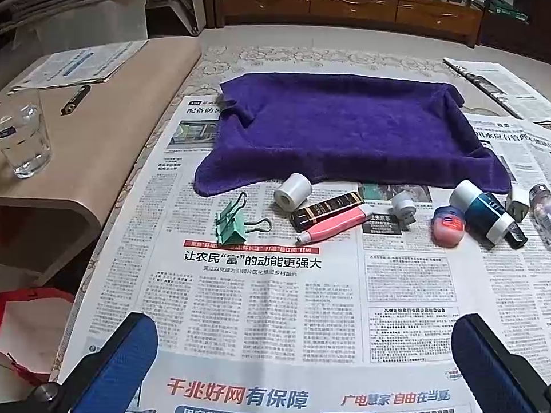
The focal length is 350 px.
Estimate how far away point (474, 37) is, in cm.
202.9
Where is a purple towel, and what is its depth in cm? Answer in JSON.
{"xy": [350, 128], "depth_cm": 48.2}
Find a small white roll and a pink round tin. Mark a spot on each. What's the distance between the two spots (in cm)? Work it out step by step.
Small white roll: pixel (293, 191), depth: about 36.2 cm
Pink round tin: pixel (447, 226), depth: about 34.6 cm
Difference in the image plane: about 16.5 cm
Depth difference = 36.2 - 34.6 = 1.6 cm
Distance = sqrt(difference in the image plane^2 + depth difference^2) = sqrt(16.5^2 + 1.6^2) = 16.6 cm
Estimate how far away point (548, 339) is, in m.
0.274
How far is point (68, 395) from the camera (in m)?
0.060
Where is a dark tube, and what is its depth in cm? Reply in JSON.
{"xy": [327, 209], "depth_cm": 36.7}
